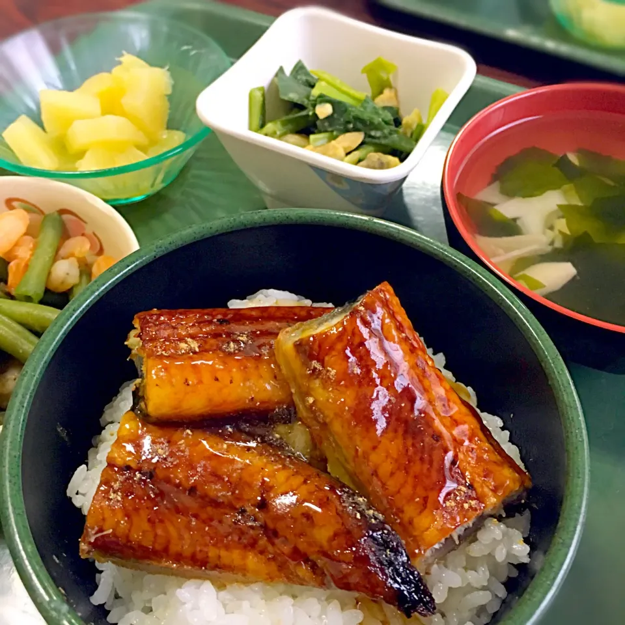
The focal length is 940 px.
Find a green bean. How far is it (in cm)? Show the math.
Location: (41, 260)
Edge pixels: (27, 301), (57, 213)
Span in the image = sqrt((57 - 27)^2 + (301 - 213)^2) = 93 px
Physical span: about 3.2 cm
Distance = focal length * physical span / span in the image = 940 * 3.2 / 93 = 32.3 cm
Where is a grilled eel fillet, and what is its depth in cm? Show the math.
Location: (241, 516)
Edge pixels: (101, 480), (426, 586)
Span in the image = sqrt((426 - 101)^2 + (586 - 480)^2) = 342 px
Physical span: about 8.7 cm
Distance = focal length * physical span / span in the image = 940 * 8.7 / 342 = 23.9 cm
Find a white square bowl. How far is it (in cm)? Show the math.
Location: (345, 63)
Edge pixels: (224, 143), (470, 57)
Span in the image = sqrt((470 - 224)^2 + (143 - 57)^2) = 261 px
Physical span: about 9.6 cm
Distance = focal length * physical span / span in the image = 940 * 9.6 / 261 = 34.6 cm
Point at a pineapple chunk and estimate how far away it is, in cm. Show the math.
Location: (103, 133)
Edge pixels: (65, 136), (142, 132)
Span in the image = sqrt((142 - 65)^2 + (136 - 132)^2) = 77 px
Physical span: about 2.8 cm
Distance = focal length * physical span / span in the image = 940 * 2.8 / 77 = 34.2 cm
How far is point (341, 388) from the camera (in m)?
0.243
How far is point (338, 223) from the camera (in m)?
0.277
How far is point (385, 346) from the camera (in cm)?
24.6
